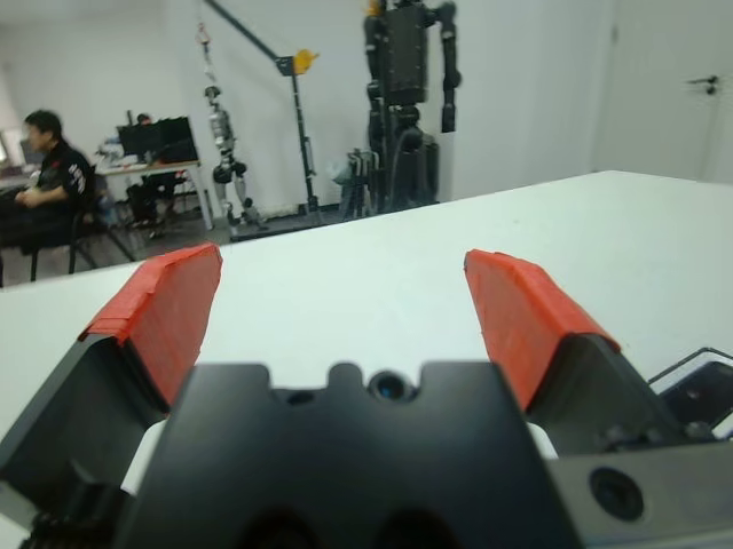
The black humanoid @ (407, 102) sits 1.24 m from the camera.
The point at (481, 135) sits 2.39 m from the camera.
The point at (621, 324) sits 0.29 m from the camera.
